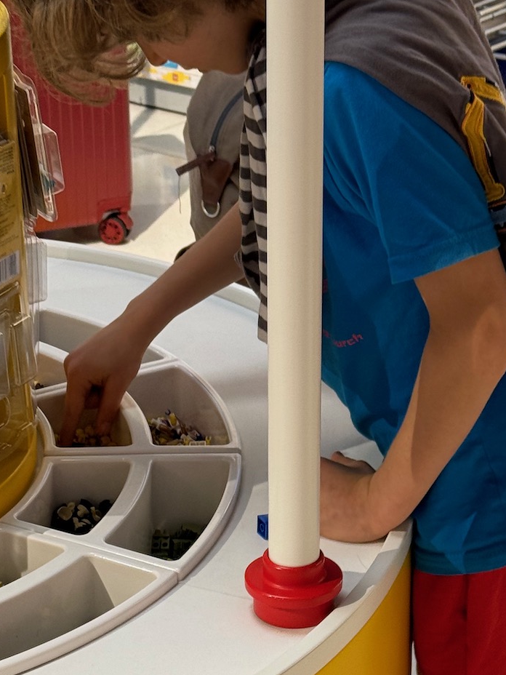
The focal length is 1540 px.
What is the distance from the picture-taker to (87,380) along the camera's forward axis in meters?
1.59

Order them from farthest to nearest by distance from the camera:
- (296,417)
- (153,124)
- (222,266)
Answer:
(153,124) → (222,266) → (296,417)

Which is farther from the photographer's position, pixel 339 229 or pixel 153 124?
pixel 153 124

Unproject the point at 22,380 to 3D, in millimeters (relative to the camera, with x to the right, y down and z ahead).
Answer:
(-220, 41, 1469)

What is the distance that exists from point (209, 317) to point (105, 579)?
0.56m

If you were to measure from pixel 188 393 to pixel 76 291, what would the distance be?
10.3 inches

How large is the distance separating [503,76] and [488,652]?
4.19 ft

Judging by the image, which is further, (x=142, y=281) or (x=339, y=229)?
(x=142, y=281)

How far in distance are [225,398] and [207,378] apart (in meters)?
0.06

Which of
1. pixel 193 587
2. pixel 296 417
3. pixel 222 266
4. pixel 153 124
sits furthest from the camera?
pixel 153 124

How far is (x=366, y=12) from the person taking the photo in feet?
4.03

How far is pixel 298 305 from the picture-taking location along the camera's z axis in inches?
41.2

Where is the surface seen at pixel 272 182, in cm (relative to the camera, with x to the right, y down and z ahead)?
(1, -10, 102)

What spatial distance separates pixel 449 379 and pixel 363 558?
194 mm

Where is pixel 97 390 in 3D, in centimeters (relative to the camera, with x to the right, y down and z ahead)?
(-16, 6, 161)

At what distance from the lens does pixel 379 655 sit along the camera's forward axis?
4.29 feet

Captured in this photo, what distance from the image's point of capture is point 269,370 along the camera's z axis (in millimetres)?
1088

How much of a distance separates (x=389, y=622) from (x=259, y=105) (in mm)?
454

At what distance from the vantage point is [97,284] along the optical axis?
6.18 ft

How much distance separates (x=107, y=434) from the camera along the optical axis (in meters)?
1.59

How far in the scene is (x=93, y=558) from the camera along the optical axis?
4.31ft

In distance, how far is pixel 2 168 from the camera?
4.40 ft

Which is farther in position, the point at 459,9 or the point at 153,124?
the point at 153,124
